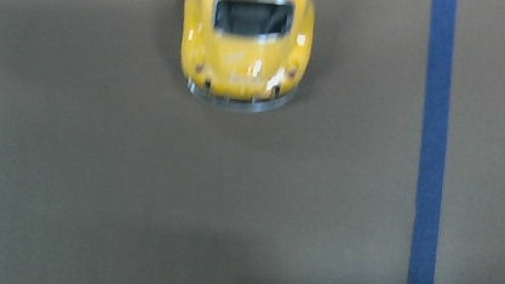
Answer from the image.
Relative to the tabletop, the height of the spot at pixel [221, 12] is 48 mm.
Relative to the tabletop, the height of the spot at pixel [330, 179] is 0 mm.
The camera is 223 mm above the tabletop.
